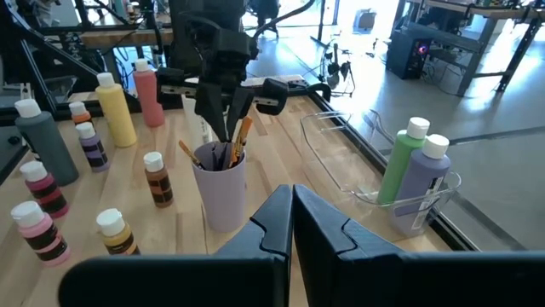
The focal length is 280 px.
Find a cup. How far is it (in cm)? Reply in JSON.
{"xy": [220, 184], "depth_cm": 37.8}
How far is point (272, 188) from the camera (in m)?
0.526
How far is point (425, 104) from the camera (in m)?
2.718
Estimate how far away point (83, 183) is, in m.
0.523
